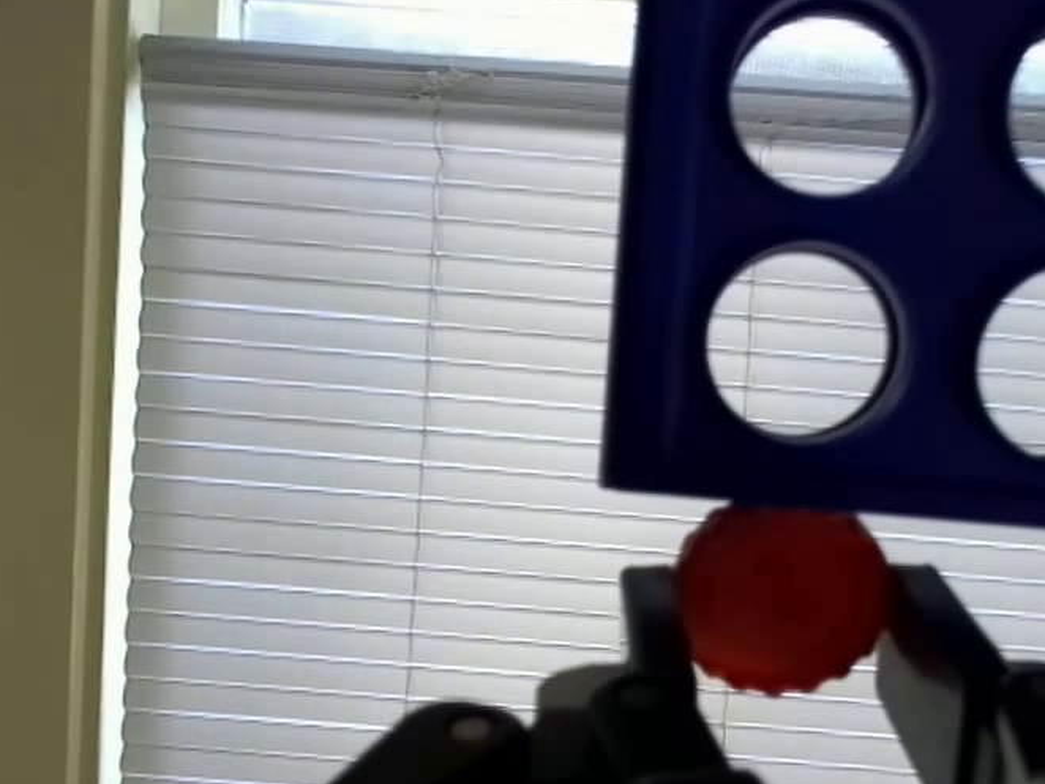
1. What gripper opening do I need for the orange-red chip?
~2.9 centimeters
2. The orange-red chip is how far from the camera?
~15.7 centimeters
